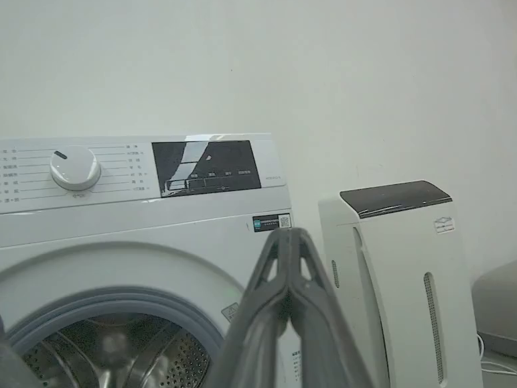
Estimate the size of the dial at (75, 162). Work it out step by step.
Real span ≈ 5.9 cm
Edge pixels: (75, 145), (75, 191)
Span in the image = 191 - 145 = 46 px
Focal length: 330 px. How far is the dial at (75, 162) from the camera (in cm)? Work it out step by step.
Depth = focal length · real span / span in the image = 330 · 5.9 / 46 = 42.3 cm
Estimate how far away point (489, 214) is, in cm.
144.2
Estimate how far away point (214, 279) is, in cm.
48.3
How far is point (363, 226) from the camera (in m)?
0.815
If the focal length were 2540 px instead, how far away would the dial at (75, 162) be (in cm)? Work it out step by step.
Depth = focal length · real span / span in the image = 2540 · 5.9 / 46 = 325.8 cm
